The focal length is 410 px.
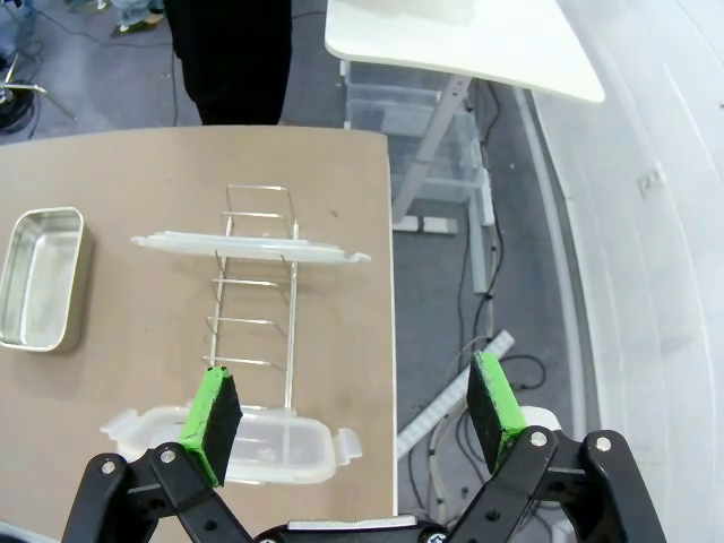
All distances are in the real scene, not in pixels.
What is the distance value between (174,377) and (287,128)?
1.336 feet

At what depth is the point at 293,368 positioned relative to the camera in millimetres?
473

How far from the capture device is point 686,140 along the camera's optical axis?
927mm

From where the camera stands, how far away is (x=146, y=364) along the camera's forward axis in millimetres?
436

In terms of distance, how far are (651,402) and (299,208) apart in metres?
1.251

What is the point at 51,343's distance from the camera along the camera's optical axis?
0.418m

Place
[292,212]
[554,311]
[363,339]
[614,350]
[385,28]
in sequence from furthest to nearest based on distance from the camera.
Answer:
[554,311] > [614,350] > [385,28] > [292,212] > [363,339]

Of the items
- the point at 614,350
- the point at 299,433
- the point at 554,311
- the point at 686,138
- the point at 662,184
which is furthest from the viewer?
the point at 554,311

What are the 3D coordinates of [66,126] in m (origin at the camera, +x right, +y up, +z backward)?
(-1.577, 0.801, -1.642)

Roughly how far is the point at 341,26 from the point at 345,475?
818 mm

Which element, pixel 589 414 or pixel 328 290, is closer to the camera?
pixel 328 290

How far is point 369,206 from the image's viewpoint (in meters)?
0.584

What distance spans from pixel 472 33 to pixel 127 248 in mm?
844

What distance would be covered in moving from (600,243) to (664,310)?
42.8 centimetres

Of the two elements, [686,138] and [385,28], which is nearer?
[385,28]

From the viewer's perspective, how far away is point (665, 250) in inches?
41.77

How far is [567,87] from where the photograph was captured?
80.9cm

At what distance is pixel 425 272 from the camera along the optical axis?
5.197 feet

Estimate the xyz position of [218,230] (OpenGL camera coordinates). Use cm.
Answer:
(-19.7, 6.5, -52.3)

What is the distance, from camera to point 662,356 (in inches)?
41.48

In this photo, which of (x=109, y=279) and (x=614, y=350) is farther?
(x=614, y=350)

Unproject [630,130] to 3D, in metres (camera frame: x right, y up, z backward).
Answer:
(0.941, 0.528, -1.188)

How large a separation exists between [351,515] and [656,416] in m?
1.145
